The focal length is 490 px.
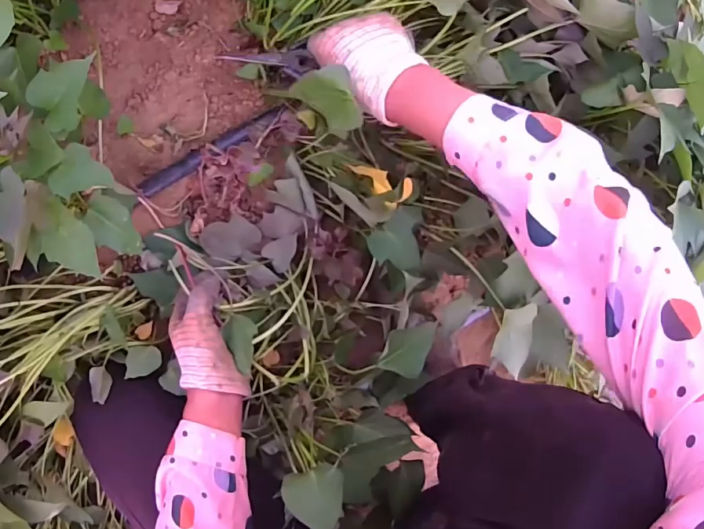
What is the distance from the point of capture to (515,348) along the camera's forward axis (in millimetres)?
477

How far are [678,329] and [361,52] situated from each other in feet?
1.068

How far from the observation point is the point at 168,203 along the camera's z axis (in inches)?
20.57

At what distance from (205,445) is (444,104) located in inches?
14.12

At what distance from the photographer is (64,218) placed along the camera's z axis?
31.7cm

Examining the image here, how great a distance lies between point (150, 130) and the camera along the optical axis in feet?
1.678

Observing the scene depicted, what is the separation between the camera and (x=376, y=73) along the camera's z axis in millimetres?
389

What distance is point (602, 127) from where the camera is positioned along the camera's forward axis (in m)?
0.517

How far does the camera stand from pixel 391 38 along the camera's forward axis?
15.35 inches

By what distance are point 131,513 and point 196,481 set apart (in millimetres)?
119

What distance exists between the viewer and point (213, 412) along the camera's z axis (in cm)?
41.8

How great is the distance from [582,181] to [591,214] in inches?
0.96

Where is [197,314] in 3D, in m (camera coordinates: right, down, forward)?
(-0.141, 0.047, 0.427)

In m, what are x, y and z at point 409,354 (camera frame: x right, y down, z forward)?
(0.061, 0.093, 0.496)

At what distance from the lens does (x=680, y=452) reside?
18.6 centimetres

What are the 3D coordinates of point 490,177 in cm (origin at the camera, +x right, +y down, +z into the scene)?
(10.6, -6.4, 35.2)

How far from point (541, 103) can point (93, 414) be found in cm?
58.0

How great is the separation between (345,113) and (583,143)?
0.666 feet
